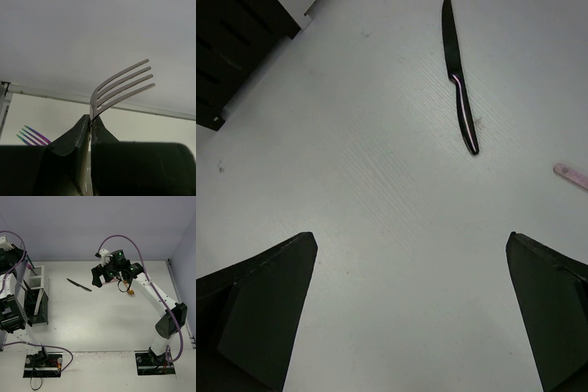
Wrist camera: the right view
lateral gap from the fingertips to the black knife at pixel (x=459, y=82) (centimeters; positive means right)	6.1
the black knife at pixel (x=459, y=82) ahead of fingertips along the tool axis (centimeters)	28.5
